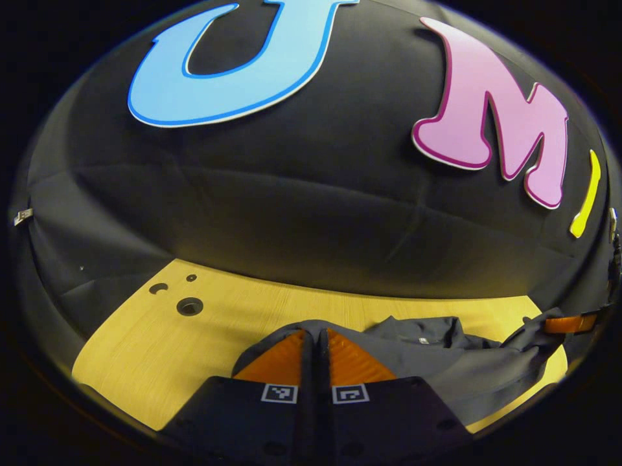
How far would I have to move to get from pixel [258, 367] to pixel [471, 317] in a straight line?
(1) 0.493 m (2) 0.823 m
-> 1
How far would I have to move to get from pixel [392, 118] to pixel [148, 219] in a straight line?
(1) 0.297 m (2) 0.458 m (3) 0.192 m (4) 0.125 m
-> 2
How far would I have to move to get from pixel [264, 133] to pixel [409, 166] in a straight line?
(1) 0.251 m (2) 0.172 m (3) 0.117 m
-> 2
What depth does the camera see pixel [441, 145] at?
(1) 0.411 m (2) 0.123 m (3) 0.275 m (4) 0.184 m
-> 4
